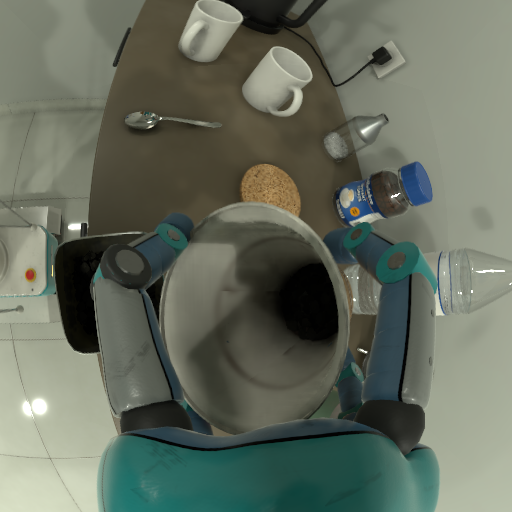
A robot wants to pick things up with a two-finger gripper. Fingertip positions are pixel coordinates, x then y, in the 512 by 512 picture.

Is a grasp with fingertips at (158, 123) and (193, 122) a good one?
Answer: No

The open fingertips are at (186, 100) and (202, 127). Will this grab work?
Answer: No

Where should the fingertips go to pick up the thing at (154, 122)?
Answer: [[167, 114], [167, 131]]

